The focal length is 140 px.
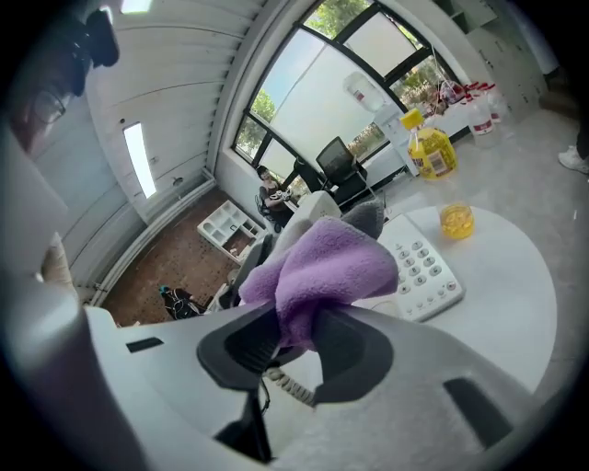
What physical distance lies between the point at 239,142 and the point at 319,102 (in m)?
1.914

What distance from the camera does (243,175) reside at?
2883mm

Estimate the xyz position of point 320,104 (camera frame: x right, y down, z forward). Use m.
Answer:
(0.378, -1.929, 1.660)

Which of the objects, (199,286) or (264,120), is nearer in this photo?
(264,120)

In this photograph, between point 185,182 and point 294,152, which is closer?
point 294,152

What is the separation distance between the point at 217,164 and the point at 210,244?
6.397 feet

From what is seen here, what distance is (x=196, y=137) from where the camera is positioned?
198.5cm

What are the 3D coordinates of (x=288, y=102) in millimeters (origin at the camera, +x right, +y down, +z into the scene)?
(-122, -2119, 1800)

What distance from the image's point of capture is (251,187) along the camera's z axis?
9.958 ft

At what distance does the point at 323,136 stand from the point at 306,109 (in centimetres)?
51.6

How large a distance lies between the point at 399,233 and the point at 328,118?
7.696 feet

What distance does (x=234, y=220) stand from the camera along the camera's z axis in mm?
3254

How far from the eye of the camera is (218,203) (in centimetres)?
336.9

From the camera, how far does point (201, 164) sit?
2.760m

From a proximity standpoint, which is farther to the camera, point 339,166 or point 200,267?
point 200,267

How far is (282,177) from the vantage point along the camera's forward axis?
2936mm

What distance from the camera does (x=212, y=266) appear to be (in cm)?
281.6

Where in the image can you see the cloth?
[322, 261]
